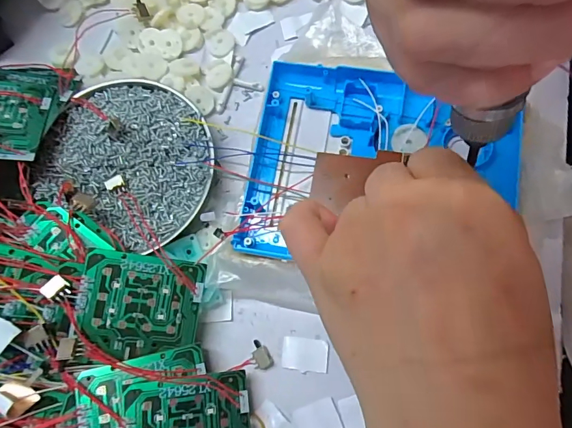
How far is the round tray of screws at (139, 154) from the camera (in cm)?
29.6
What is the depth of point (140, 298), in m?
0.251
